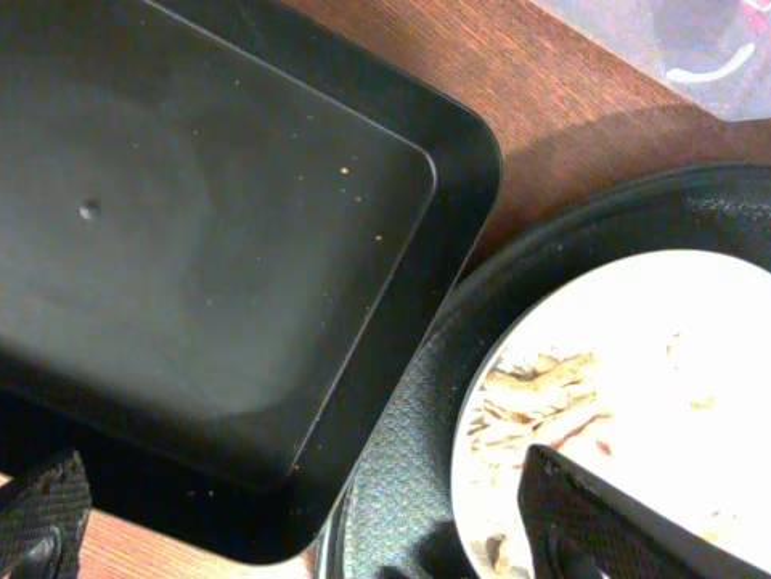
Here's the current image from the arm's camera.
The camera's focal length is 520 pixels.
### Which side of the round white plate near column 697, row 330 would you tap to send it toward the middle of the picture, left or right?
right

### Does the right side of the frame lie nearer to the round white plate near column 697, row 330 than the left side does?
yes

